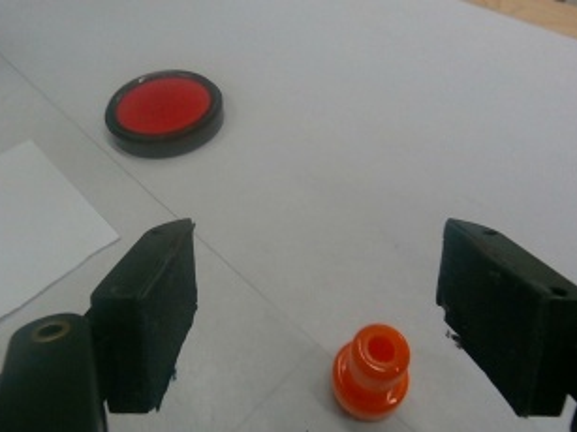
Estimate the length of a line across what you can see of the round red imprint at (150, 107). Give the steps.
Physical size ≈ 5.5 cm
Edges: (116, 112), (209, 100)
Apparent size = √((209 - 116)² + (112 - 100)²) = 94 px
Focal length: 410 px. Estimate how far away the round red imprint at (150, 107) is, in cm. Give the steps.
Depth = focal length · physical size / apparent size = 410 · 5.5 / 94 = 24.0 cm
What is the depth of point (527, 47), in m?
0.282
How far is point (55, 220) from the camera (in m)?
0.205
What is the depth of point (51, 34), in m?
0.320
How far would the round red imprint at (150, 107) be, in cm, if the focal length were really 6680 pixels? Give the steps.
Depth = focal length · physical size / apparent size = 6680 · 5.5 / 94 = 390.9 cm
